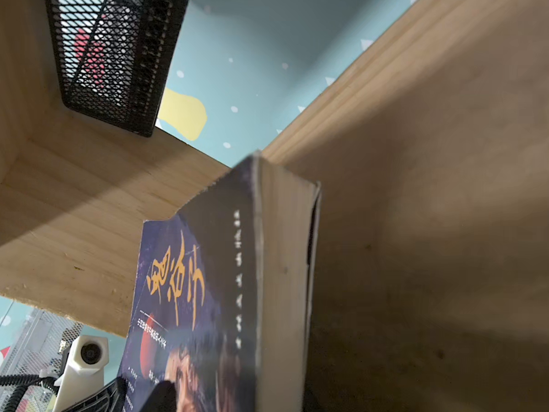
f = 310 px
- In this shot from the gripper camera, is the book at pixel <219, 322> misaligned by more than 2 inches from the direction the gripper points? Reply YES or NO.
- NO
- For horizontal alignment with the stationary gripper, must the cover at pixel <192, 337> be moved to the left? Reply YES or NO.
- NO
